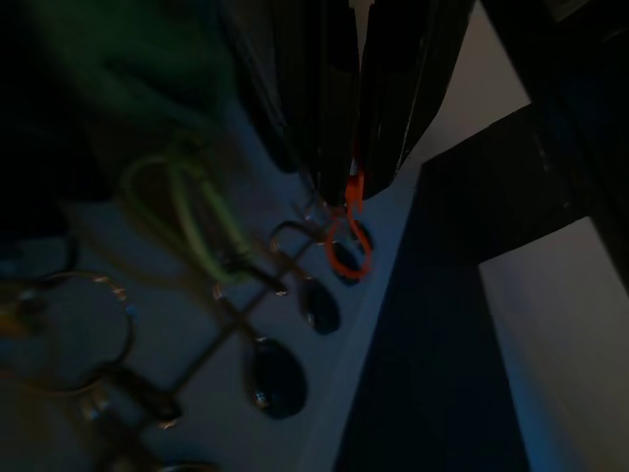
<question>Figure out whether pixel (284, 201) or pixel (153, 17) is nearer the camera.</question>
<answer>pixel (153, 17)</answer>
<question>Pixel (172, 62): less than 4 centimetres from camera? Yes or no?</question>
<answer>no</answer>
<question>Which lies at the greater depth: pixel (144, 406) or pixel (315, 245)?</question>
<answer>pixel (315, 245)</answer>
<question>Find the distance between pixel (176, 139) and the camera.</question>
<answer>about 9.4 centimetres</answer>
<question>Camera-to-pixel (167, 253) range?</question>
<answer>about 10.2 centimetres</answer>
